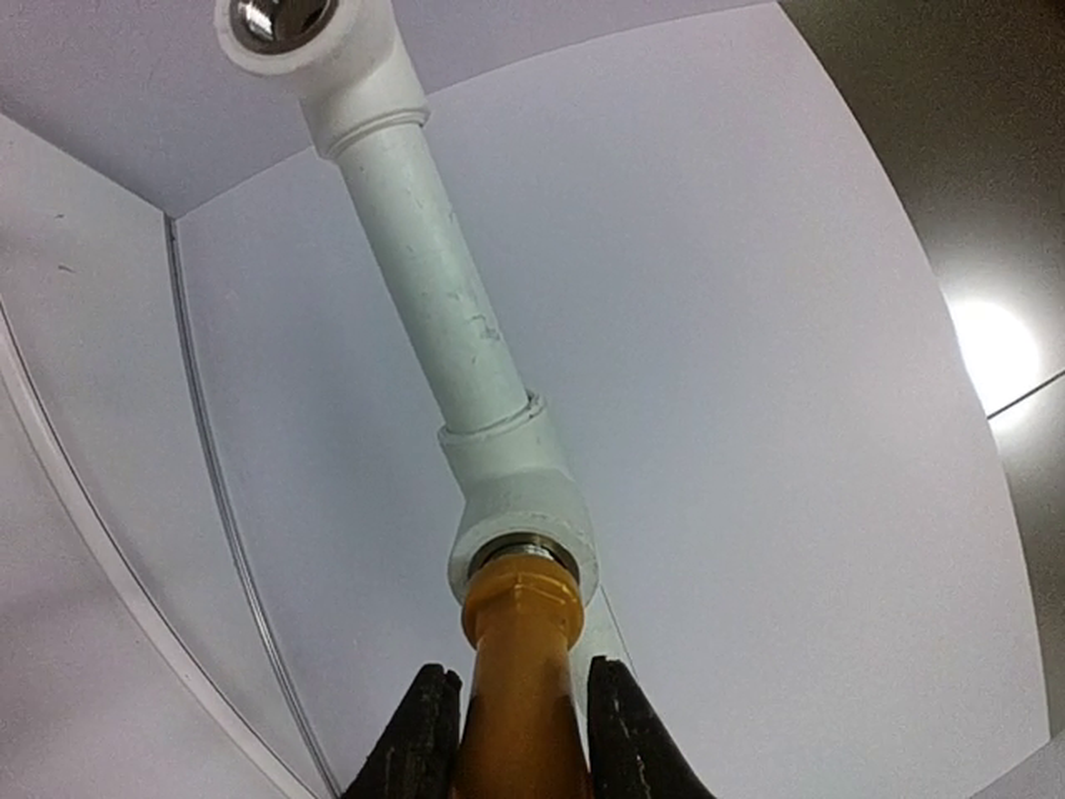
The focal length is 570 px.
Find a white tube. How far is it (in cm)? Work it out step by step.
Position in the image: (401, 200)
Endpoints: (391, 295), (471, 262)
Apparent size = √((471 − 391)² + (295 − 262)²) = 87 px
Actual size ≈ 2.4 cm
Depth = focal length × actual size ÷ apparent size = 570 × 2.4 ÷ 87 = 15.7 cm
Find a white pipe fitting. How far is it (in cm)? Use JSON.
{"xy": [335, 50], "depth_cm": 11.4}
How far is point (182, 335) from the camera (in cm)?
64.3
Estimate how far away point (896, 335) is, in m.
0.58
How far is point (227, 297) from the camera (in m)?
0.67
